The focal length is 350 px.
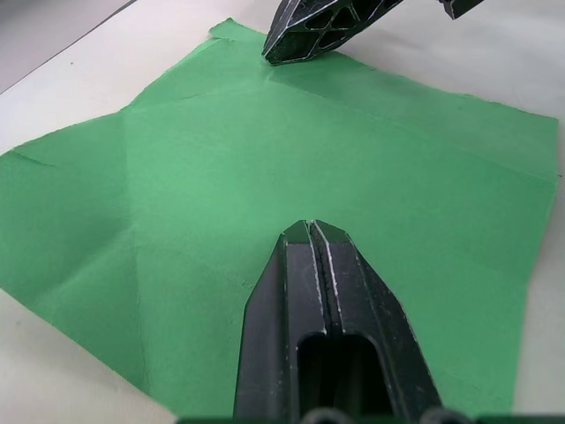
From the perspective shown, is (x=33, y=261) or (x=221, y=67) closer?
(x=33, y=261)

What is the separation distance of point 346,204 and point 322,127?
3.6cm

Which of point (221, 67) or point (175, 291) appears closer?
point (175, 291)

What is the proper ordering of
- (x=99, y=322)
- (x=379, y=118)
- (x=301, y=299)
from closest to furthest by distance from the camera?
(x=301, y=299) → (x=99, y=322) → (x=379, y=118)

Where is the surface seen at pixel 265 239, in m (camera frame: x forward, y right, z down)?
(0.097, -0.005, 0.008)

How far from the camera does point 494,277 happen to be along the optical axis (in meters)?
0.10

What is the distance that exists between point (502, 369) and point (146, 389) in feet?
0.29

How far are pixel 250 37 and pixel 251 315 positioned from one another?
0.454ft

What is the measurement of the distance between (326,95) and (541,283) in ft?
0.32

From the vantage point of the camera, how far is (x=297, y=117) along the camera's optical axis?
0.13 metres

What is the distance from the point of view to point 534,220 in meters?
0.11

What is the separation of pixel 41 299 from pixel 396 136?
0.12 metres

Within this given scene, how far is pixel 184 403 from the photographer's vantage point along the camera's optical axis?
7.9 centimetres

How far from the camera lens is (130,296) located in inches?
3.56

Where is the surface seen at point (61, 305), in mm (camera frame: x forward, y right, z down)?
(88, -57, 24)

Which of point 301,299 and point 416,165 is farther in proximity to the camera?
point 416,165

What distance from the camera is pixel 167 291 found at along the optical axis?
0.302 feet

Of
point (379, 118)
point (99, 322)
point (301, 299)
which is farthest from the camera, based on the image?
point (379, 118)

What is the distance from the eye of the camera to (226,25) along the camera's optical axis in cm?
16.8

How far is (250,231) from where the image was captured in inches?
3.98

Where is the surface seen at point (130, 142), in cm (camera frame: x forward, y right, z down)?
(11.9, -5.3, -2.4)

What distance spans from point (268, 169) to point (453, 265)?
2.55 inches

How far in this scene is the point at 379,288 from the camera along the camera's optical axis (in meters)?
0.07
